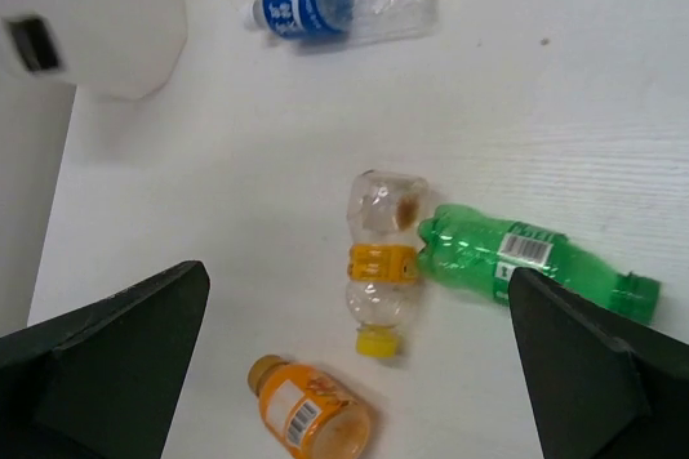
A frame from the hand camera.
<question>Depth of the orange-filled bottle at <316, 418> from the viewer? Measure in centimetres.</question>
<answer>The camera is 37.2 cm from the orange-filled bottle at <316, 418>.</answer>
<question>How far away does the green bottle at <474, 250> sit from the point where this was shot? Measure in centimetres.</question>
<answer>34.5 cm.</answer>
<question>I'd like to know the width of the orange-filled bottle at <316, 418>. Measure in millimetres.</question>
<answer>My estimate is 61 mm.</answer>
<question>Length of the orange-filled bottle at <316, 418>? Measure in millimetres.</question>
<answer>I'd put the orange-filled bottle at <316, 418> at 121 mm.</answer>
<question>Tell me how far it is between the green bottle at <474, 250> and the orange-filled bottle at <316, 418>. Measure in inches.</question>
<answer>Straight line: 6.7 in.</answer>
